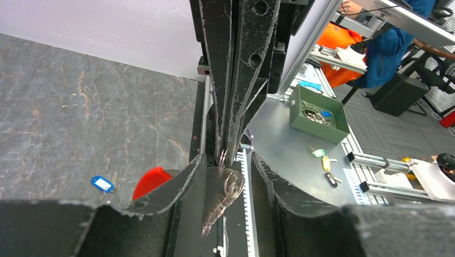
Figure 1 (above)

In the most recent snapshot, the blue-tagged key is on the left.
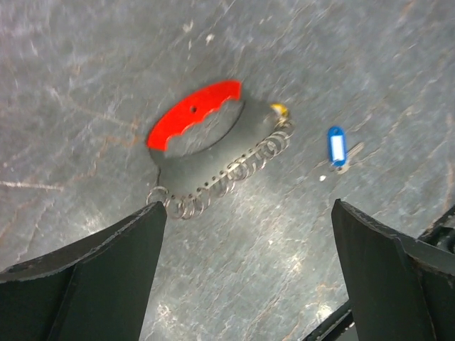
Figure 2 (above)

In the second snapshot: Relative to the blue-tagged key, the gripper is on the left.
